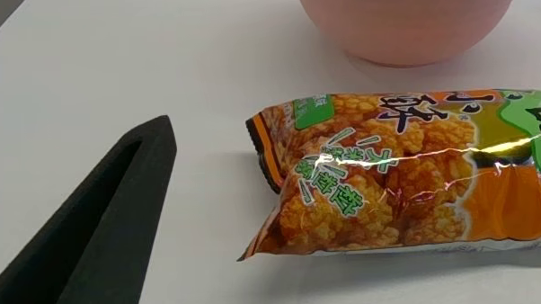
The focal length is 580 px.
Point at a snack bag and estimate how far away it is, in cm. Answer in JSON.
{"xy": [474, 168], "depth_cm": 23.3}
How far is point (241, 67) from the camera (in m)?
0.370
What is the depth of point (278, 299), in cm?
23.7
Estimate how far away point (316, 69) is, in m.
0.368
